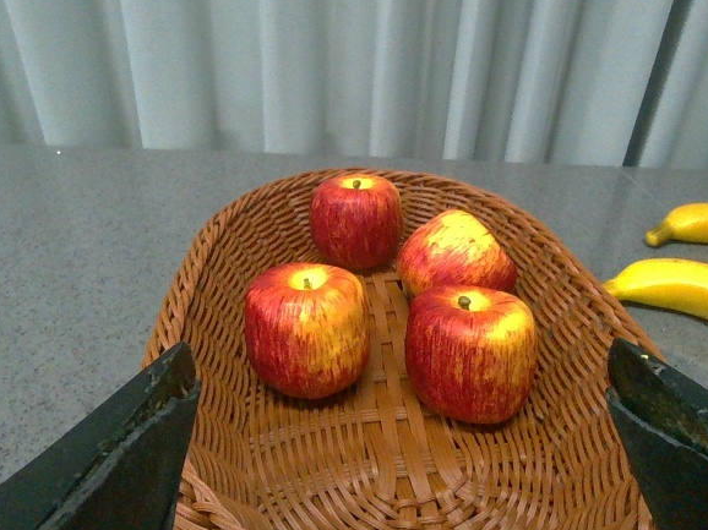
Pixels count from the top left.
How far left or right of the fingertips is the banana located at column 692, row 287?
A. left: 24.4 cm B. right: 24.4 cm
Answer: B. right: 24.4 cm
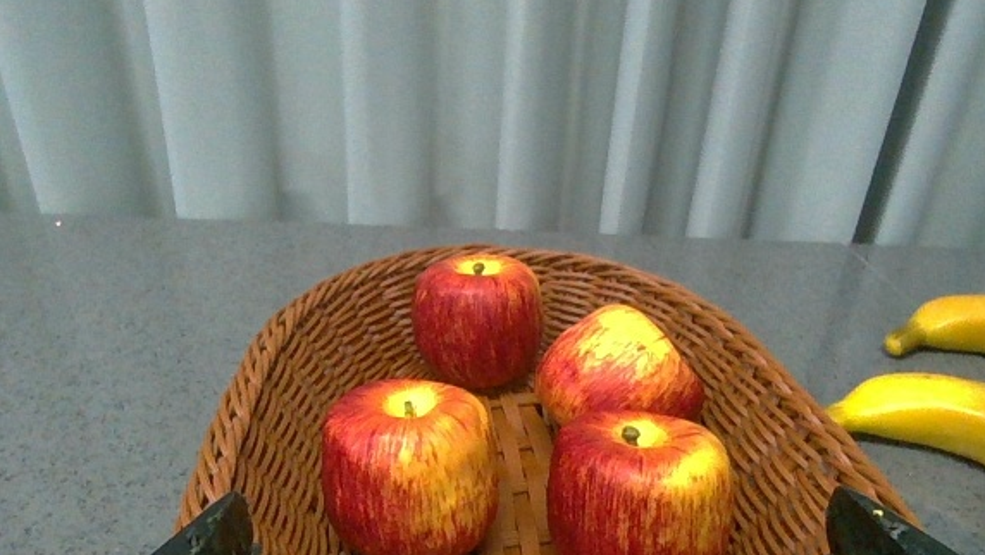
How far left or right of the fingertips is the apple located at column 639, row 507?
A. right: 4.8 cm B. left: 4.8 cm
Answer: A. right: 4.8 cm
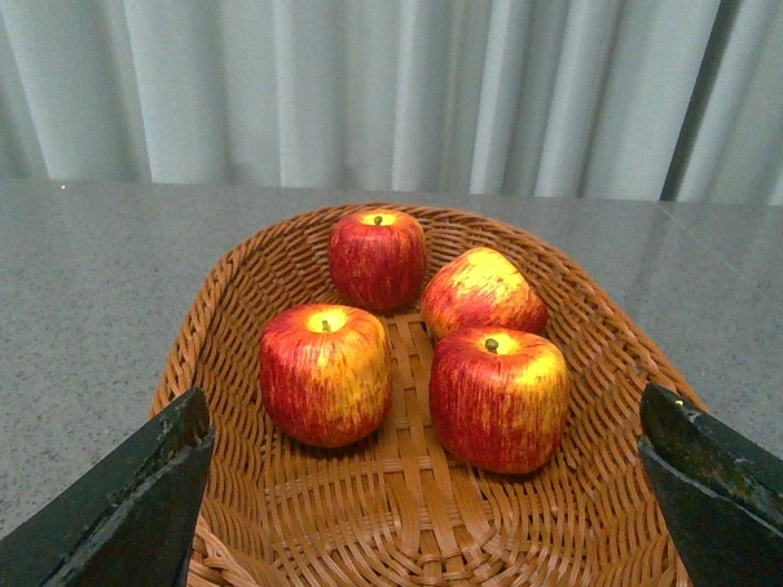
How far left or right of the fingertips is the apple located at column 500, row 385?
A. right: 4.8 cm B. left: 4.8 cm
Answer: A. right: 4.8 cm
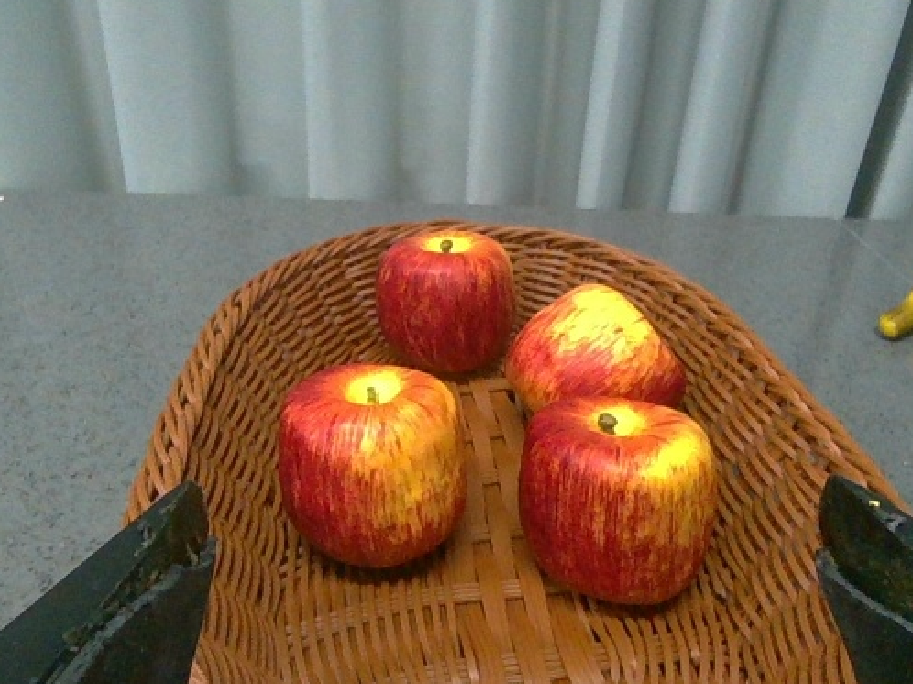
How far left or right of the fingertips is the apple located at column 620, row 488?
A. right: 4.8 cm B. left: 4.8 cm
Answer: A. right: 4.8 cm
